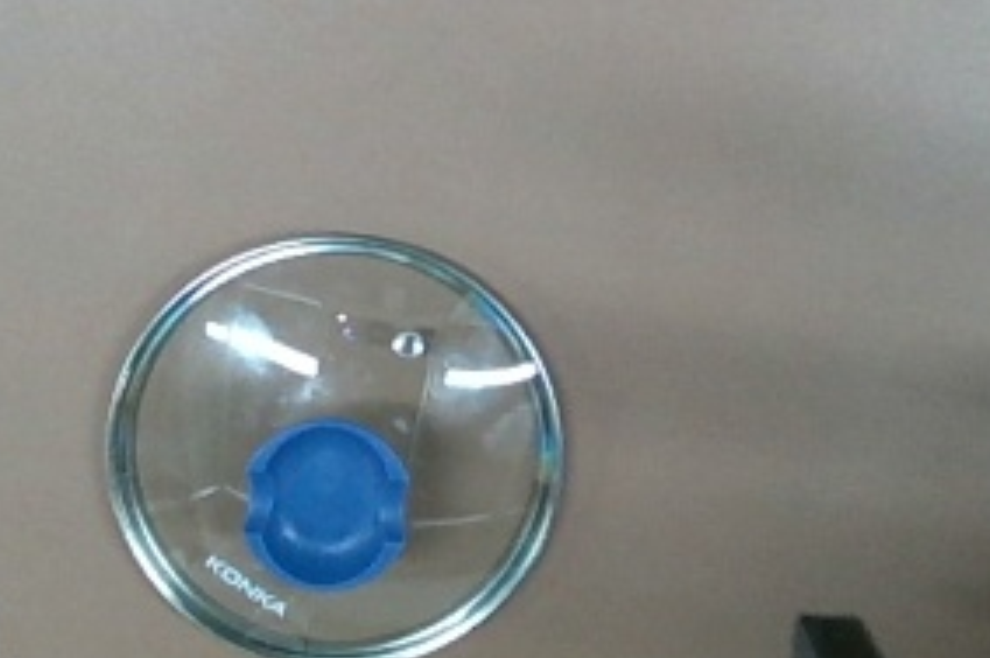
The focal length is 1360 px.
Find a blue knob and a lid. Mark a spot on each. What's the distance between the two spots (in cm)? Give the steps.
Blue knob: pixel (323, 523), depth ≈ 47.1 cm
Lid: pixel (334, 411), depth ≈ 51.6 cm
Offset in the image plane ≈ 3.1 cm
Depth offset = 51.6 - 47.1 = 4.5 cm
Distance = √(offset in the image plane² + depth offset²) = √(3.1² + 4.5²) = 5.5 cm
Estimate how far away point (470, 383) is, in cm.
51.8
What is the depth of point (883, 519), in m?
0.534
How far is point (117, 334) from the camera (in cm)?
50.9
